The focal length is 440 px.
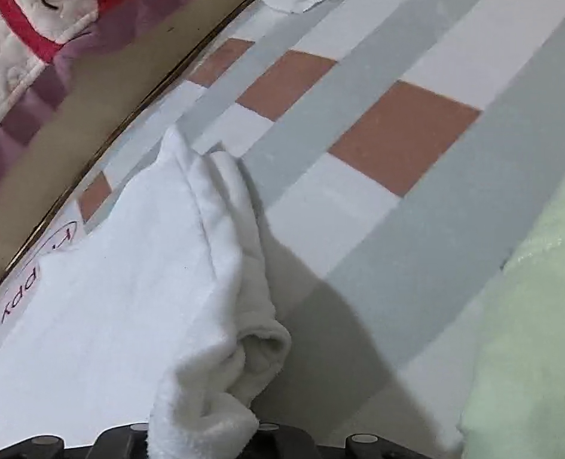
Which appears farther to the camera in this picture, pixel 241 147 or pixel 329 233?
pixel 241 147

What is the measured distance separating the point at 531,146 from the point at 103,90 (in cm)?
43.9

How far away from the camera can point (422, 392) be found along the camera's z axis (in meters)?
0.156

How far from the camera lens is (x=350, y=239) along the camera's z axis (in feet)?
0.715

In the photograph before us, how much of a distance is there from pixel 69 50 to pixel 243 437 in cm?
41.9

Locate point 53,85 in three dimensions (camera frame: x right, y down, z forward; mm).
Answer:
(-240, -169, 427)

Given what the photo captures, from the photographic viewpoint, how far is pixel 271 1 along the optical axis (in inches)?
16.93

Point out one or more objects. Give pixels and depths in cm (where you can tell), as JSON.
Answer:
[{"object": "checked sheet", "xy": [405, 132], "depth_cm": 23.9}, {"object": "white garment", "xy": [112, 312]}]

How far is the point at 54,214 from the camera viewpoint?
19.23 inches

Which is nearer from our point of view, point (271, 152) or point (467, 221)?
point (467, 221)

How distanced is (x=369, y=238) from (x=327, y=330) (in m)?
0.049

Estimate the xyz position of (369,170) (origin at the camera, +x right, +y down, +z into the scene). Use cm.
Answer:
(4.7, -3.2, 23.7)

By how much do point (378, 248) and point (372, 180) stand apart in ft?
0.142

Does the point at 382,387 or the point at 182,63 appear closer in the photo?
the point at 382,387

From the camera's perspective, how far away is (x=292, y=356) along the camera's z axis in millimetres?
198

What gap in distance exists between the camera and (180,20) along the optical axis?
0.473 m

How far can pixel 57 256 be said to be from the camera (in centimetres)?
33.7

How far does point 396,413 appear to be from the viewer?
156mm
